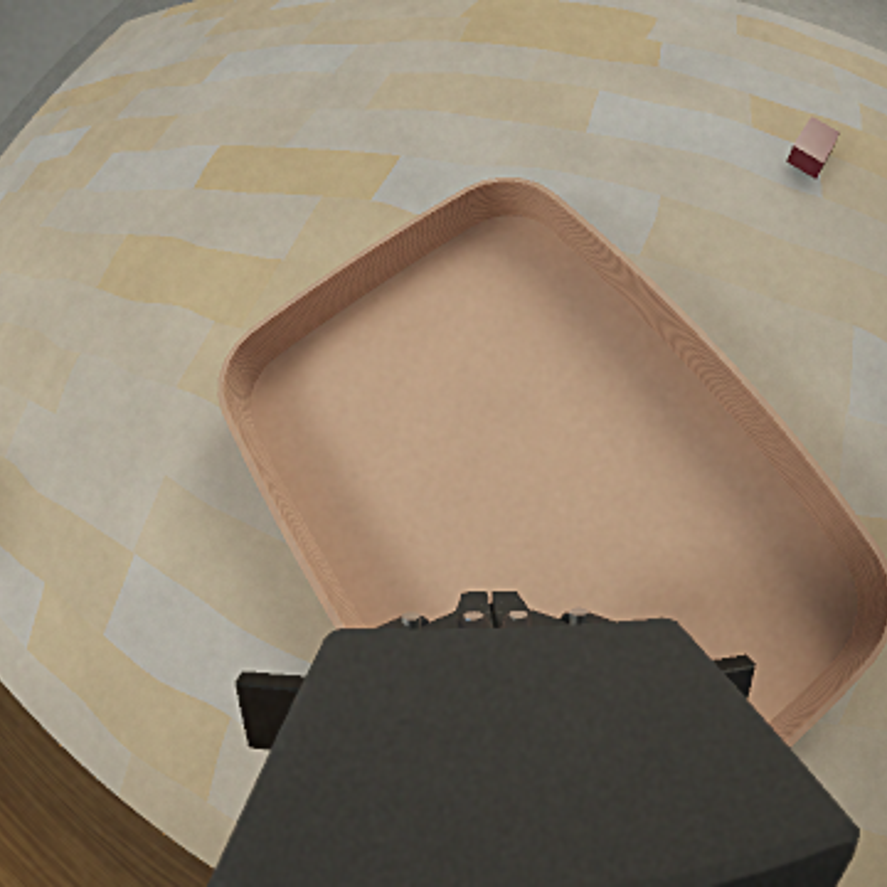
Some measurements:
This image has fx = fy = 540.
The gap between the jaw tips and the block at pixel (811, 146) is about 0.30 meters.
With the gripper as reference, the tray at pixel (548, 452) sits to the right.
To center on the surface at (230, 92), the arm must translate left.
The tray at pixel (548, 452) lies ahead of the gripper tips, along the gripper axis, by 0.06 meters.
